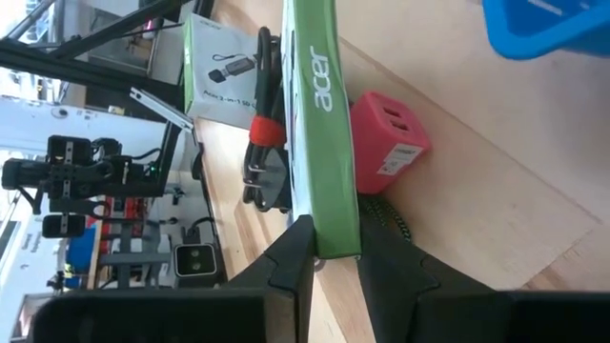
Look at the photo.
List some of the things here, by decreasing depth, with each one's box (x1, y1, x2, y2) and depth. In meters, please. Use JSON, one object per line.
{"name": "blue plastic bin", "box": [66, 226, 95, 273], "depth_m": 2.753}
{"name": "white acer box", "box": [184, 14, 257, 129], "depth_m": 0.249}
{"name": "black coiled cable", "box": [242, 27, 285, 212], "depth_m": 0.206}
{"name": "black coiled cable", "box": [358, 194, 412, 242], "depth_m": 0.162}
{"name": "red usb charger", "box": [351, 91, 431, 194], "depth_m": 0.134}
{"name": "blue plastic bin", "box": [483, 0, 610, 60], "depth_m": 0.068}

